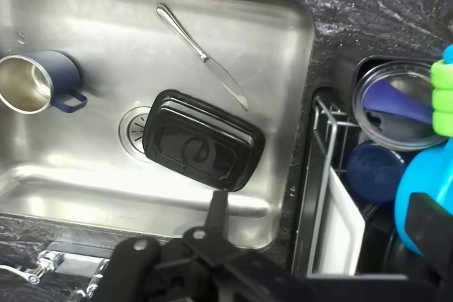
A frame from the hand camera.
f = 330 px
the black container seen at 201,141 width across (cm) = 14.2
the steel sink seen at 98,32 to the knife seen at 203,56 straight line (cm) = 18.2
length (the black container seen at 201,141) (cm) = 21.2
